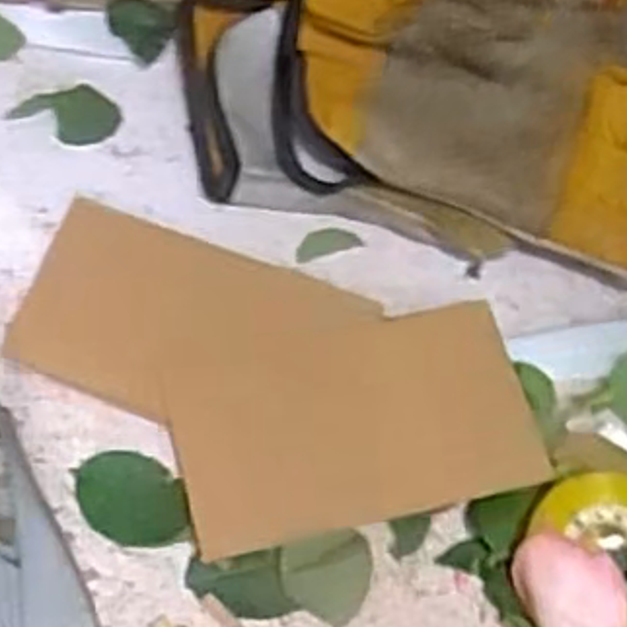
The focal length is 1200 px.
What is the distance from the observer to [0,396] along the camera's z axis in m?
0.47

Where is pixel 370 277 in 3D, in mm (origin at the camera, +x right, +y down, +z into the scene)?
(24, -16, 521)

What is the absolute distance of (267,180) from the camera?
51.5cm

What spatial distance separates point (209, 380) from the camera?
19.10 inches

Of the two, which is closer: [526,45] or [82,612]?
[82,612]

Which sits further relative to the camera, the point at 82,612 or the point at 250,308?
the point at 250,308

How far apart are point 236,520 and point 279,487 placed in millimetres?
21

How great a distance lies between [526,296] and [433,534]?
0.12m

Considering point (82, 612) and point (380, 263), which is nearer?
point (82, 612)

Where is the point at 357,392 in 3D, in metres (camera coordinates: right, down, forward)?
(0.017, 0.032, 0.485)

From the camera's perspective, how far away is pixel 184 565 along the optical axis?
456 millimetres

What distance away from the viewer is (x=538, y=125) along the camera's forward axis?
50.7cm

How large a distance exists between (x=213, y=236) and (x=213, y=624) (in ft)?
0.54

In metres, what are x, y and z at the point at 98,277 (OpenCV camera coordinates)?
(-0.091, -0.015, 0.504)

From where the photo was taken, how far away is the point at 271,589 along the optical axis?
1.488 ft

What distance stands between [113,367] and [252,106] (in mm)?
128

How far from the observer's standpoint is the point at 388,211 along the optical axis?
510 millimetres

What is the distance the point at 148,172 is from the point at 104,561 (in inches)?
6.89

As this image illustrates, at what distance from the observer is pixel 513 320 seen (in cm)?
52.0

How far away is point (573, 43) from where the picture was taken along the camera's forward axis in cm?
50.0
